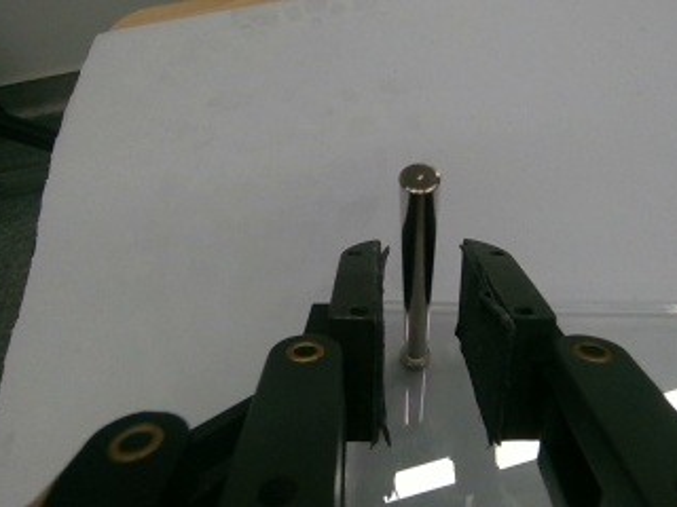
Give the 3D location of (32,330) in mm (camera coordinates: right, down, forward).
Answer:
(-94, 24, 149)

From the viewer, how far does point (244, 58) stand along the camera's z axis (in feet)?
0.731

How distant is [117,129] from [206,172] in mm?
53

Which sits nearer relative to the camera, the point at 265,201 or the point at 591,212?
the point at 591,212

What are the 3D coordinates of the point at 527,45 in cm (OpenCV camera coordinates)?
(8.6, -9.5, 20.2)

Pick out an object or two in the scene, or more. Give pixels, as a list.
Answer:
- upright polished metal pin (417, 263)

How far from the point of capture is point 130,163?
0.618 ft

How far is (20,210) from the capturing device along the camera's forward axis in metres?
0.993

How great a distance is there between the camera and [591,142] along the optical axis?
163 mm

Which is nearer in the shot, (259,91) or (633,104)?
(633,104)

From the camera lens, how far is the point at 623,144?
0.161m

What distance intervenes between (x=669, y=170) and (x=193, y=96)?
0.194 m

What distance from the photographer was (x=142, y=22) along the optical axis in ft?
0.841

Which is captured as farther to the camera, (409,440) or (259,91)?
(259,91)

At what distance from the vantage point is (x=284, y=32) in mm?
232

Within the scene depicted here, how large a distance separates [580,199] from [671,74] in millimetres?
86

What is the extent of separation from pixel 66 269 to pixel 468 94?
0.539ft

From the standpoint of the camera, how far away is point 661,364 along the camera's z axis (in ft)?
0.376
